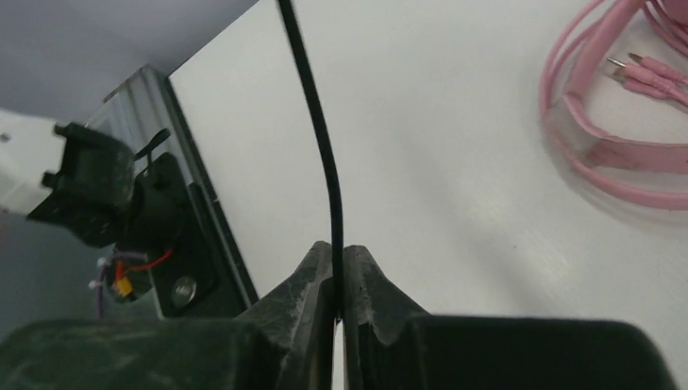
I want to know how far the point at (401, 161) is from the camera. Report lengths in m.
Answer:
Somewhere near 0.372 metres.
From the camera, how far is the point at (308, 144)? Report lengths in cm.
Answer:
Maybe 42.6 centimetres.
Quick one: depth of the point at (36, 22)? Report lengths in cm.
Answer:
About 50.2 centimetres from the camera.
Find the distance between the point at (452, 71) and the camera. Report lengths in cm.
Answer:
38.8 centimetres from the camera.
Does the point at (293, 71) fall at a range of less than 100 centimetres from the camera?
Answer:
yes
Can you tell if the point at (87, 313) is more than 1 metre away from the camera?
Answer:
no
